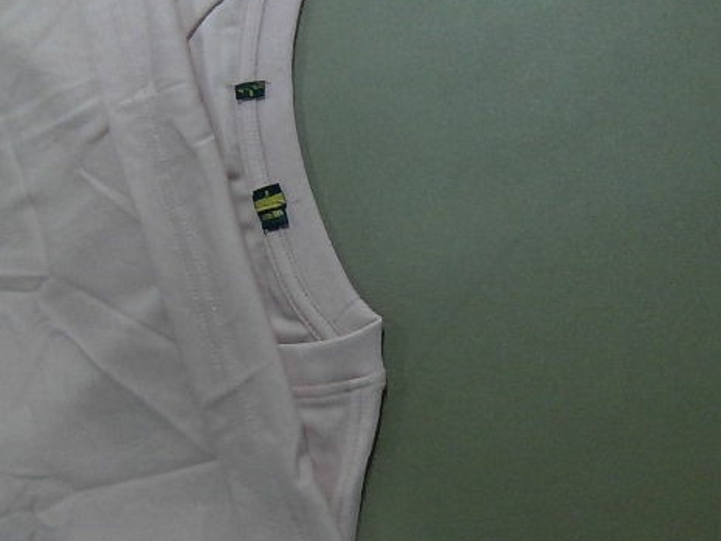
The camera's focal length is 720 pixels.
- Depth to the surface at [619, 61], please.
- About 0.261 metres
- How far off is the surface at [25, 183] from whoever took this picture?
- About 0.311 metres
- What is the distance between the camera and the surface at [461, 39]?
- About 0.277 metres
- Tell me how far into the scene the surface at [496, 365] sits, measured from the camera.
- About 0.256 metres
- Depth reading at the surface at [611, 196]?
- About 0.255 metres
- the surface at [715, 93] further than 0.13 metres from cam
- Yep
